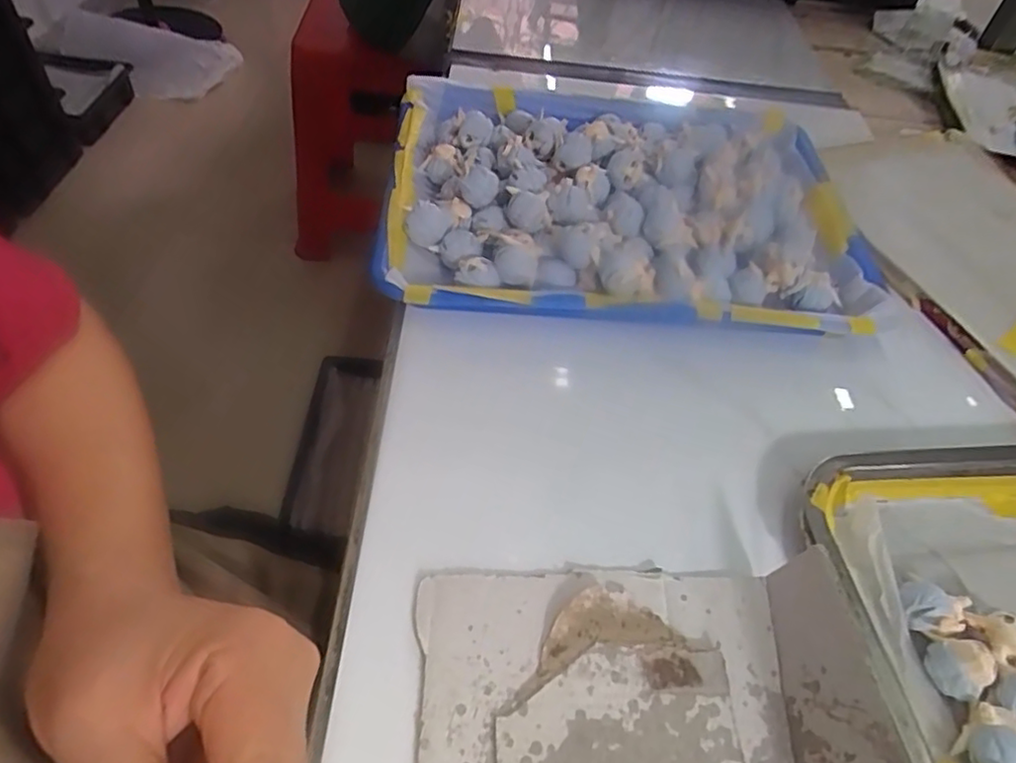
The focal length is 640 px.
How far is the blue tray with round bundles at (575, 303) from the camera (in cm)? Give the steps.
Edge pixels: (378, 226), (884, 280)
Physical size ≈ 36.5 cm
Size in pixels = sqrt((884 - 378)^2 + (280 - 226)^2) = 509 px
Distance from the camera = focal length * physical size / size in pixels = 640 * 36.5 / 509 = 45.9 cm
